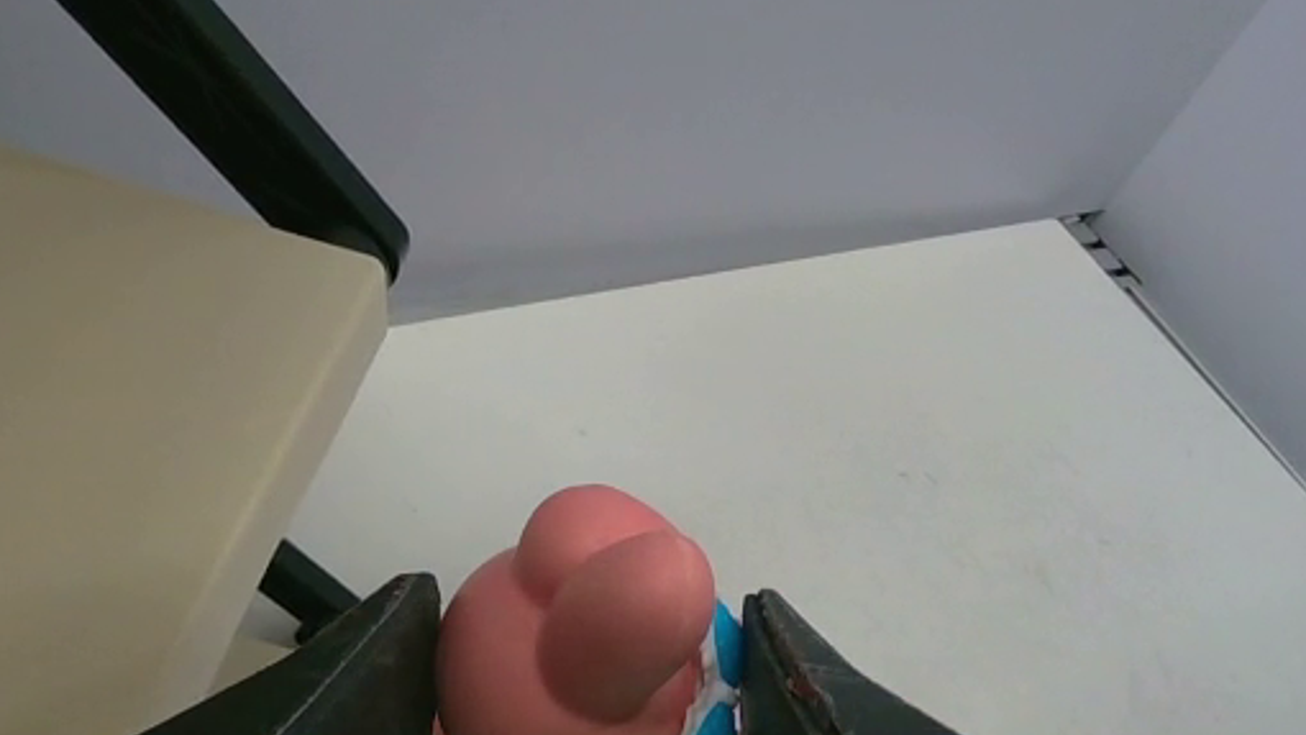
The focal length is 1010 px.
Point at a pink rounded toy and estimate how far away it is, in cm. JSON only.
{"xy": [577, 633], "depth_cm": 12.0}
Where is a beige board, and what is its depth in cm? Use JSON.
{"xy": [80, 380], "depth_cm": 19.4}
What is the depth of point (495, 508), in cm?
48.0
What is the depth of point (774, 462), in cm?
54.4
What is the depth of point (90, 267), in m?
0.211
